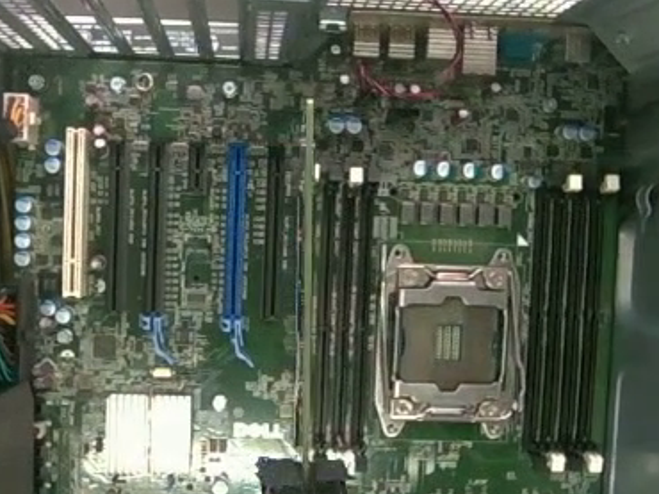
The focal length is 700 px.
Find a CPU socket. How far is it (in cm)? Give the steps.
Pixel: (447, 346)
Edge pixels: (447, 266), (447, 421)
Size in pixels = 421 - 266 = 155 px
True size ≈ 8.3 cm
Depth = focal length * true size / size in pixels = 700 * 8.3 / 155 = 37.5 cm
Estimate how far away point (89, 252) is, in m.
0.368
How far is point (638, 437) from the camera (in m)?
0.355
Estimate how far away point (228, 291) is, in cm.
36.3
